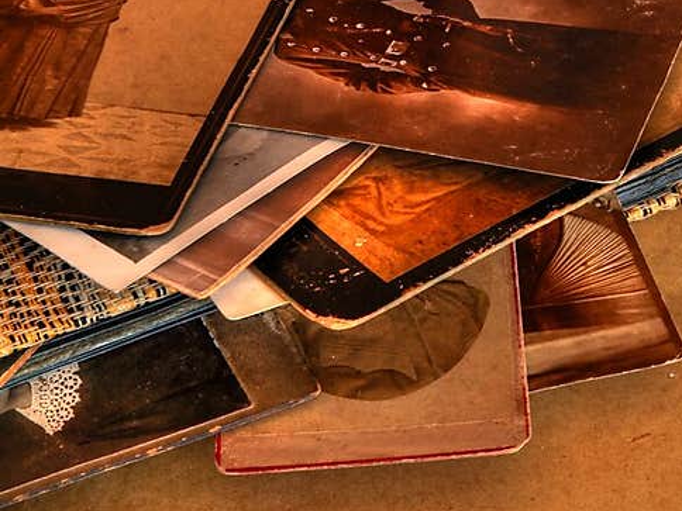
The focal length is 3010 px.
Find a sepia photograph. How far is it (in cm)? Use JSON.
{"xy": [478, 49], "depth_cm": 68.7}
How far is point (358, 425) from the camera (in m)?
0.643
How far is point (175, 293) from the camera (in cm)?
65.1
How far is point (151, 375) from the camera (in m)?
0.654
